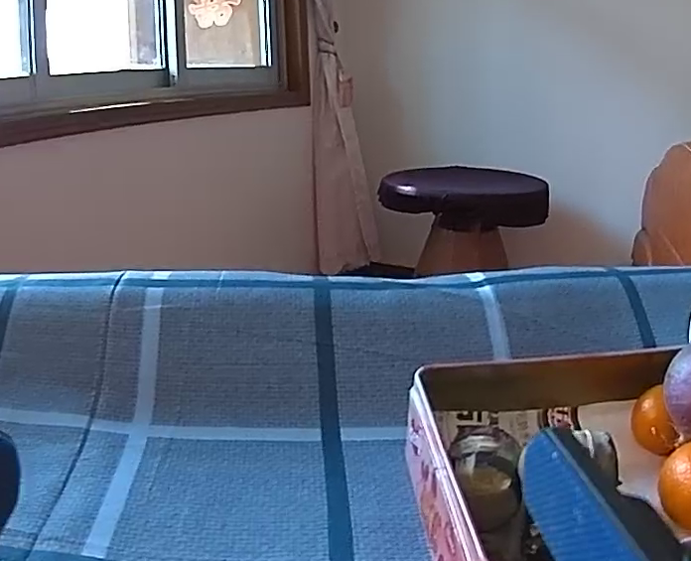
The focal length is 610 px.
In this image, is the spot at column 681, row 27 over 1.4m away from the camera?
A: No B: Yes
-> B
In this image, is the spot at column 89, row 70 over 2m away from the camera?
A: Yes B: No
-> B
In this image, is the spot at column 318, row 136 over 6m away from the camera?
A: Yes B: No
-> B
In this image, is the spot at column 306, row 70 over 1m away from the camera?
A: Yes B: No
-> A
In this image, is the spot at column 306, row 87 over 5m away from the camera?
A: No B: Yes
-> A
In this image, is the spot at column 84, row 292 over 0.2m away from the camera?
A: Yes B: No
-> A
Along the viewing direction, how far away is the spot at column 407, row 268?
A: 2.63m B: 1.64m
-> A
